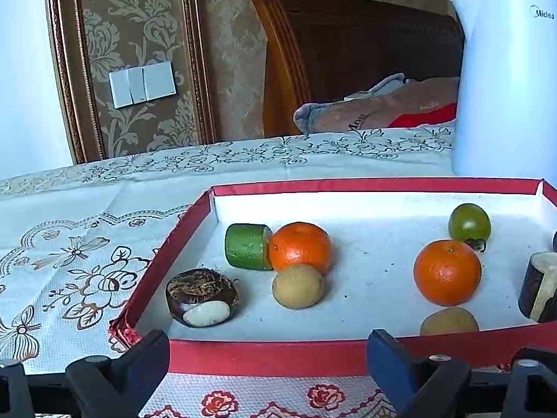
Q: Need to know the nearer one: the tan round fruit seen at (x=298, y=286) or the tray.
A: tan round fruit
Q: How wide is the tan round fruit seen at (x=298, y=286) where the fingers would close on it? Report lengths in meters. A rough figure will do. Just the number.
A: 0.03
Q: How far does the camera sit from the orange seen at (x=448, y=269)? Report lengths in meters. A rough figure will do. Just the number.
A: 0.22
